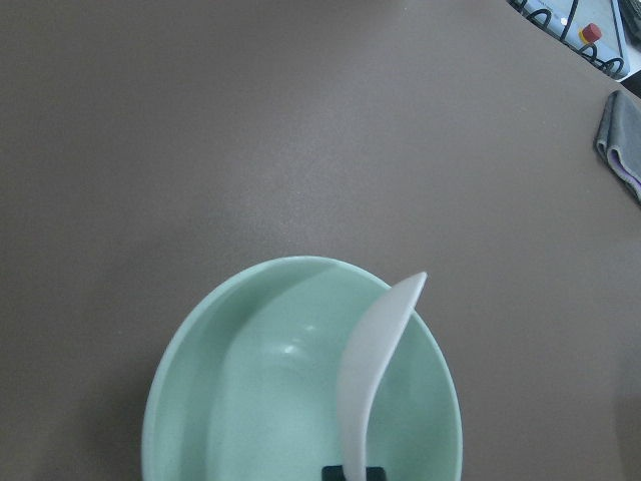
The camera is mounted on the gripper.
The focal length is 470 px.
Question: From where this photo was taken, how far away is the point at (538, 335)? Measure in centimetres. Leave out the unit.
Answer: 33.8

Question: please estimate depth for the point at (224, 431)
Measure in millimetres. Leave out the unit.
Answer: 204

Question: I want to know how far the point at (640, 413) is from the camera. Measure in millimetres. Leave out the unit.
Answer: 366

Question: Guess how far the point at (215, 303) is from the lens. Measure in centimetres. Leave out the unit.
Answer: 17.0

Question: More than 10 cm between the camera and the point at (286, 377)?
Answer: yes

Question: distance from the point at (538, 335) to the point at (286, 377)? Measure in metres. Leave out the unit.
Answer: 0.208

